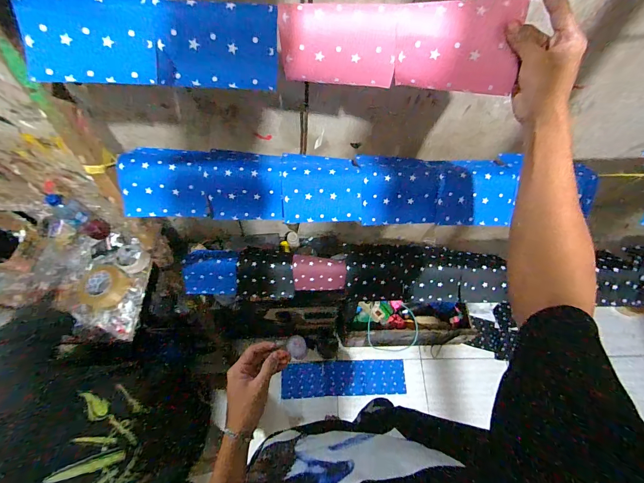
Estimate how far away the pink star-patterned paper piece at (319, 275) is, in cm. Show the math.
Edges: (292, 272), (347, 273)
True size ≈ 14.4 cm
Size in pixels = √((347 - 292)² + (273 - 272)²) = 55 px
Focal length ≈ 310 px
Distance from the camera = focal length · true size / size in pixels = 310 · 14.4 / 55 = 81.2 cm
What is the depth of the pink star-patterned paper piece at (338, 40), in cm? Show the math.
Edges: (280, 45), (396, 45)
True size ≈ 15.4 cm
Size in pixels = 396 - 280 = 116 px
Distance from the camera = focal length · true size / size in pixels = 310 · 15.4 / 116 = 41.2 cm
